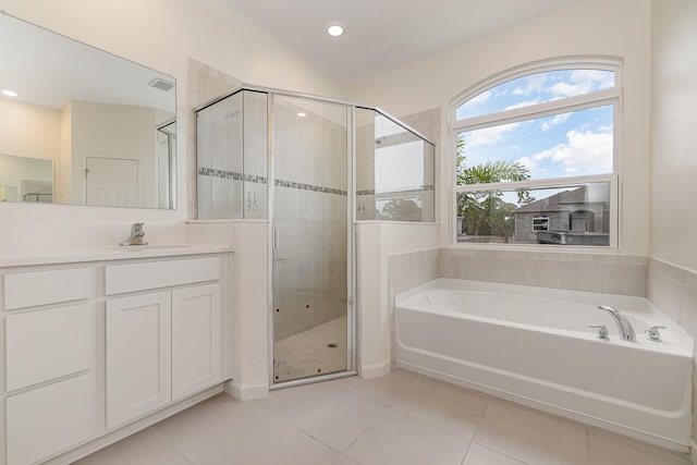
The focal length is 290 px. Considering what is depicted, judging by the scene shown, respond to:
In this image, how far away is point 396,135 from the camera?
2.70m

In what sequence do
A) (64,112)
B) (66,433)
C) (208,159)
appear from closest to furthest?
(66,433)
(64,112)
(208,159)

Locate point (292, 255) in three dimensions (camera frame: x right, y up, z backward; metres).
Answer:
(-0.42, -0.17, -2.20)

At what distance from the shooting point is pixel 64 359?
126 centimetres

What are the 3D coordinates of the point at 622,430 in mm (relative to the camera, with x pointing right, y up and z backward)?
(1418, -1026, -1523)

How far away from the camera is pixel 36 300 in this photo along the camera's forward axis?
119 cm

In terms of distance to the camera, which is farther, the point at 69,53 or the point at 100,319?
the point at 69,53

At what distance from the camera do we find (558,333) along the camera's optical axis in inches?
67.1

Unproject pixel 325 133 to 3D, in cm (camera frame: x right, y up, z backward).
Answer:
(-18, 78, -232)

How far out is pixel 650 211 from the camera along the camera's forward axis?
2.16m

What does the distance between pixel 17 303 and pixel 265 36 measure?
105 inches

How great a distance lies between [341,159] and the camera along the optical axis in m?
2.30

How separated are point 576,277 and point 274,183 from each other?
257cm

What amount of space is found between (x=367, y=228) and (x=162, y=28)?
6.51ft

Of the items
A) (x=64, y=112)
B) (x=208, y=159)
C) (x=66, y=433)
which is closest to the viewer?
(x=66, y=433)

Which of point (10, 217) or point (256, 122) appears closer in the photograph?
point (10, 217)

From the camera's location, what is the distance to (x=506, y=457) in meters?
1.37

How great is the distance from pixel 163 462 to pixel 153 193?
1525mm

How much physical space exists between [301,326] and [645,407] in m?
2.03

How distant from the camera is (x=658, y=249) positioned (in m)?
1.99

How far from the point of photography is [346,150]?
228cm

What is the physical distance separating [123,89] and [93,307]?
53.9 inches

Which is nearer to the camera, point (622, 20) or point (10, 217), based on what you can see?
point (10, 217)
